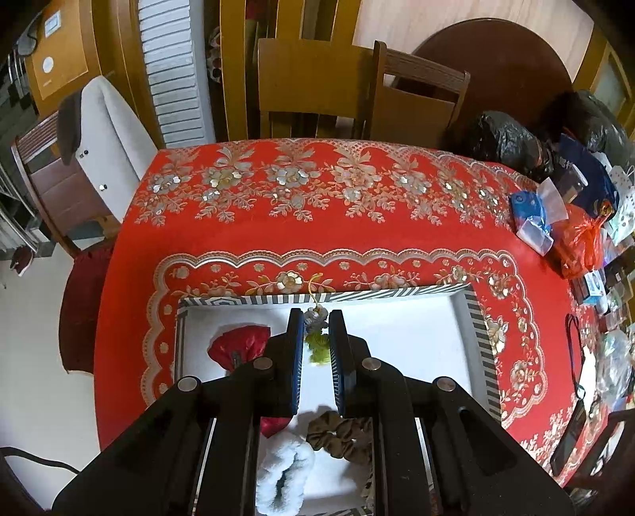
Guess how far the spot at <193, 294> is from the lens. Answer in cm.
24.7 cm
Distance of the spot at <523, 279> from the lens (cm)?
31.8 cm
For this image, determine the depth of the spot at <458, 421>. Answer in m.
0.047 m
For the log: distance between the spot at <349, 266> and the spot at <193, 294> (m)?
0.184 m
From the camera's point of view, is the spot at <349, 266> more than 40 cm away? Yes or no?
No
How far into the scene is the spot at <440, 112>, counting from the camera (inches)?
26.7 in
